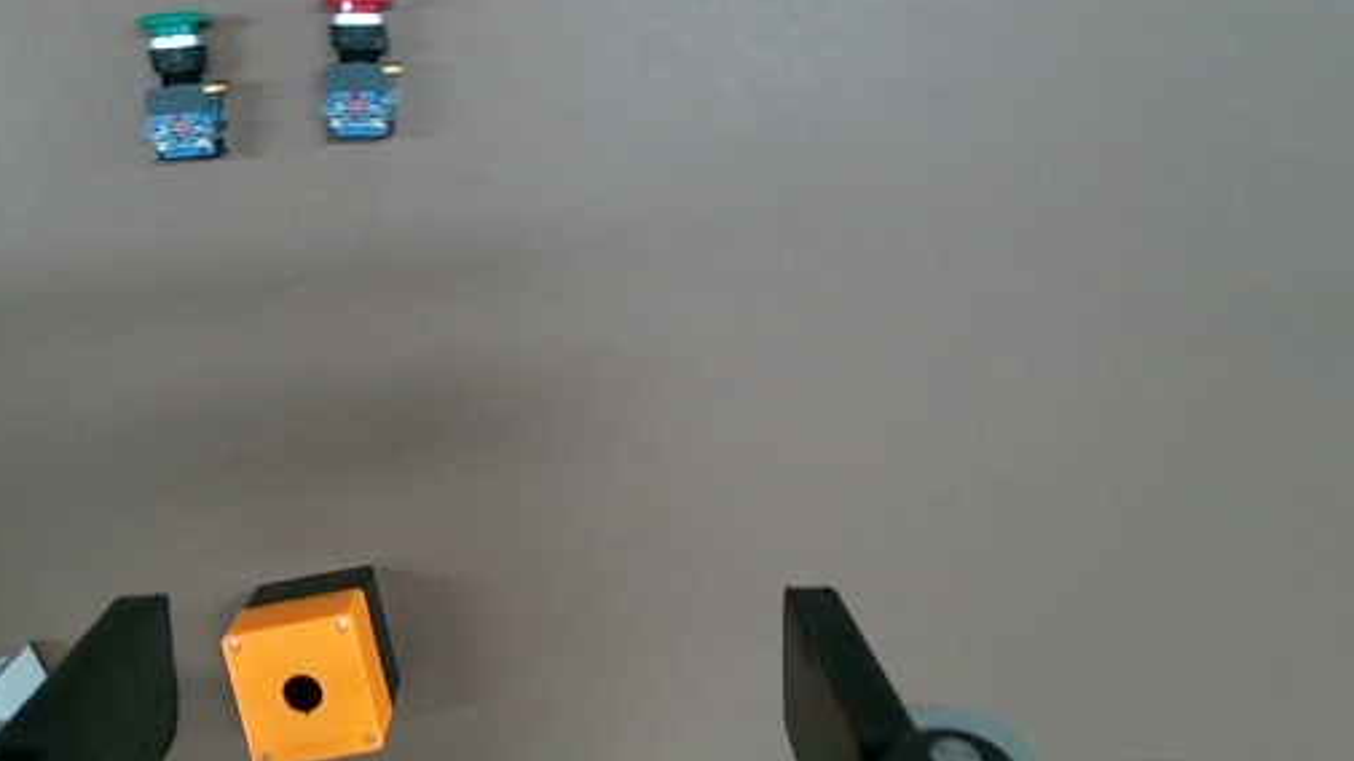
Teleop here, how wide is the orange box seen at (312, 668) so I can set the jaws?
8.6 cm.

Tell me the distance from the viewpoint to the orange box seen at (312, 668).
54.7 cm.

